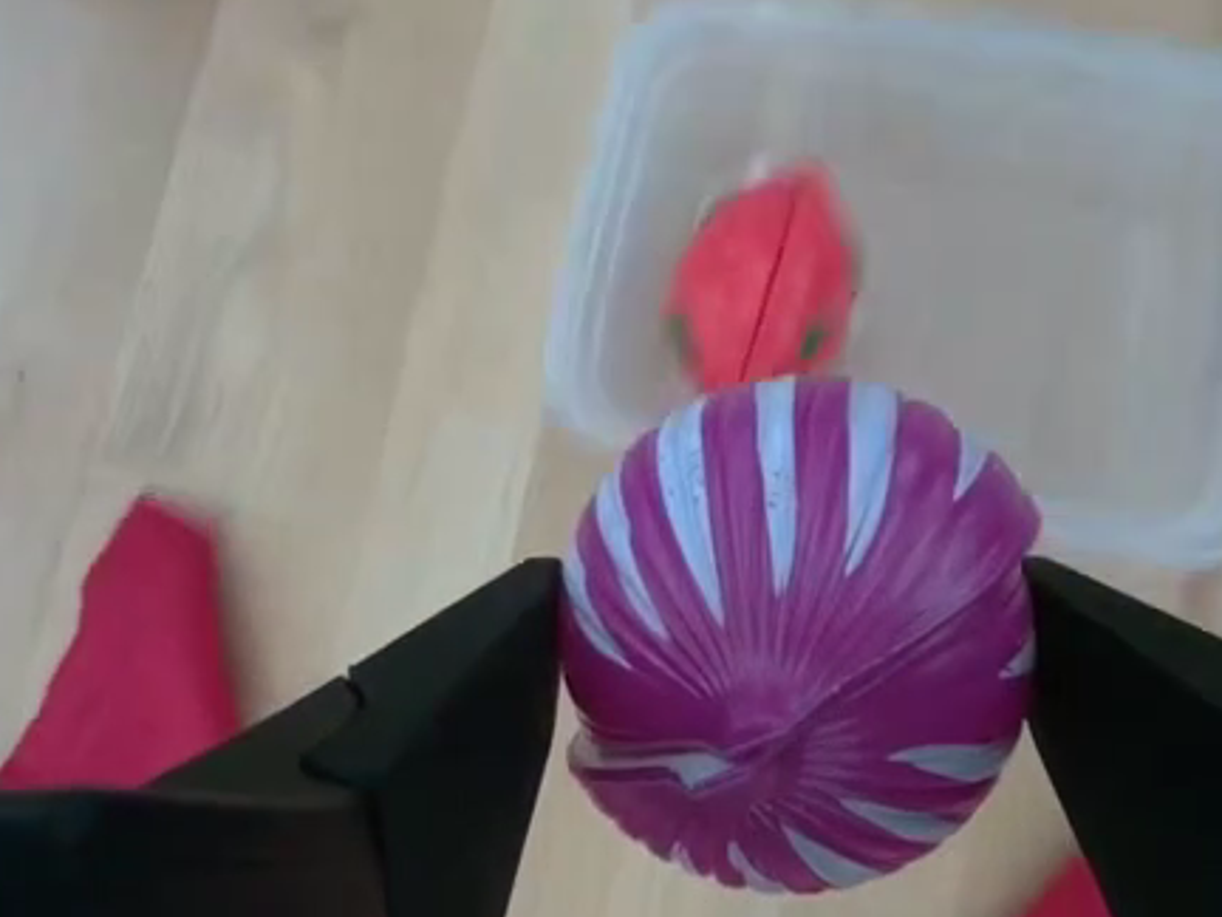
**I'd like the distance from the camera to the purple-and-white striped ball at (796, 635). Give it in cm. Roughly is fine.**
About 9cm

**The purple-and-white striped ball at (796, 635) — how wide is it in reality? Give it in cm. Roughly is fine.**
About 5cm

